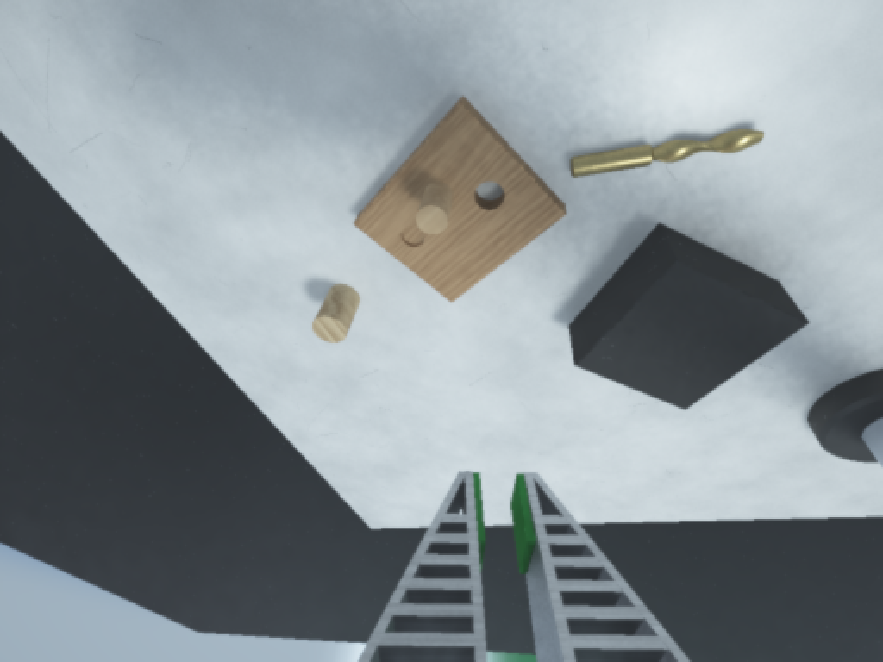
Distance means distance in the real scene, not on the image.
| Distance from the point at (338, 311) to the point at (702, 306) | 0.210 meters |
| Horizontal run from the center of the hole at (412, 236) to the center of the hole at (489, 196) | 0.050 meters |
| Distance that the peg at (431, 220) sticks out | 0.027 meters |
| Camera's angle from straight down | 43 degrees |
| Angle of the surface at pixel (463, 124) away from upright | 90 degrees |
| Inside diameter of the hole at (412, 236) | 0.014 meters |
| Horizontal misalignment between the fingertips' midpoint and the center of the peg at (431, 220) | 0.038 meters |
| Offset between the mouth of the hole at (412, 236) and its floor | 0.003 meters |
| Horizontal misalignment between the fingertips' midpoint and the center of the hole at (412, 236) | 0.053 meters |
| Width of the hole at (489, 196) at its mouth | 0.016 meters |
